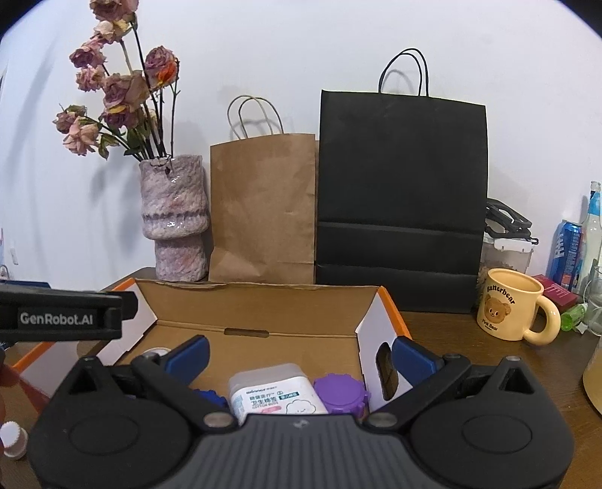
I'm trying to figure out if the spot at pixel 119,78 or the spot at pixel 222,146 is closer to the camera. Which?
[1] the spot at pixel 119,78
[2] the spot at pixel 222,146
1
I'm trying to figure out if the spot at pixel 248,381 or the spot at pixel 135,210 is closer to the camera. Which?
[1] the spot at pixel 135,210
[2] the spot at pixel 248,381
2
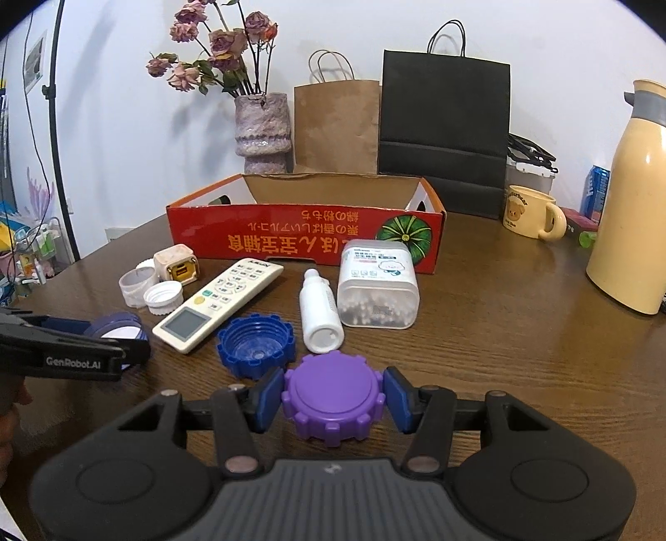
I'm trying to figure out if the spot at pixel 287,395 or the spot at pixel 157,408 is closer to the camera. Which?
[1] the spot at pixel 287,395
[2] the spot at pixel 157,408
2
I'm trying to figure out if the spot at pixel 493,355 or the spot at pixel 367,398 is closer to the camera. Which?
[1] the spot at pixel 367,398
[2] the spot at pixel 493,355
1
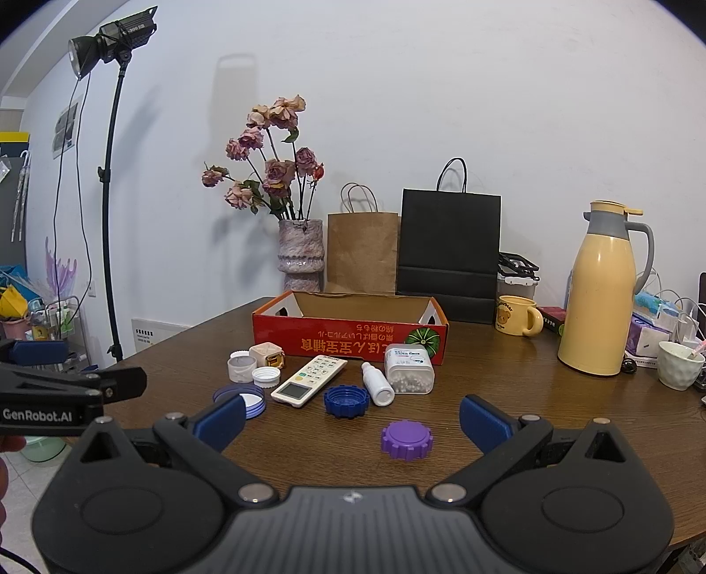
I'm trying to figure out if the spot at pixel 236,111 or the spot at pixel 340,381 is closer to the camera. Which?
[1] the spot at pixel 236,111
[2] the spot at pixel 340,381
2
I'm trying to figure out if the spot at pixel 115,126 or the spot at pixel 523,92 is closer to the camera. Which?
[1] the spot at pixel 523,92
[2] the spot at pixel 115,126
1
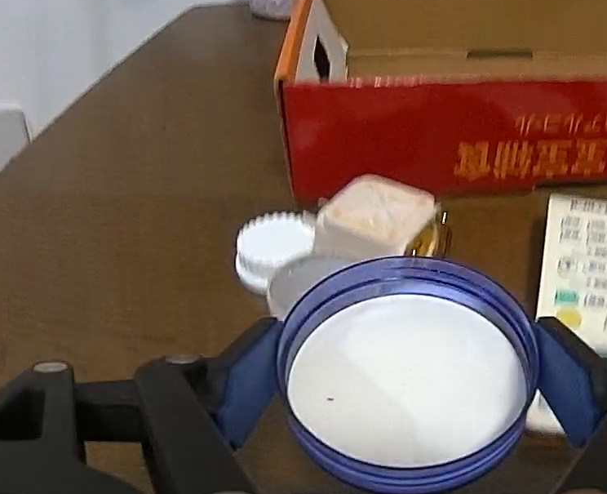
I'm trying to figure out if the spot at pixel 542,281 or the spot at pixel 227,9 is closer to the camera. Which?
[1] the spot at pixel 227,9
[2] the spot at pixel 542,281
2
I'm trying to figure out if the spot at pixel 68,44 or the spot at pixel 364,47 is closer to the camera. Which?
[1] the spot at pixel 68,44
[2] the spot at pixel 364,47
2
